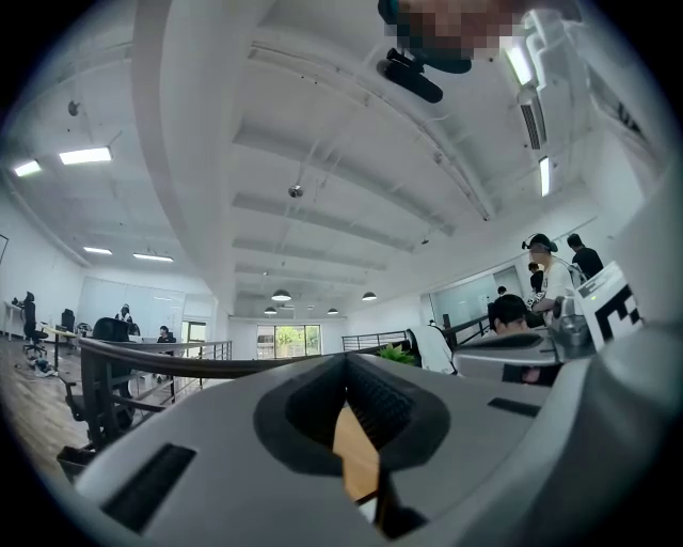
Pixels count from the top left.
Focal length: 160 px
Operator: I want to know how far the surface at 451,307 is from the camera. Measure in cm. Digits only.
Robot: 516
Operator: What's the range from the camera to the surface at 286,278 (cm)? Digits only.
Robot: 541
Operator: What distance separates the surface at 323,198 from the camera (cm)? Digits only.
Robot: 297
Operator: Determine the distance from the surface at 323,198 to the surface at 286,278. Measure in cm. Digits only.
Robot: 332
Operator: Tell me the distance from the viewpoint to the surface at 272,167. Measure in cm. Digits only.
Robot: 219
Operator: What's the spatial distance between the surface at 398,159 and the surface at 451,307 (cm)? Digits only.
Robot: 530
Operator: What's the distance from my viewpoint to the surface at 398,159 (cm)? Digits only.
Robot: 220
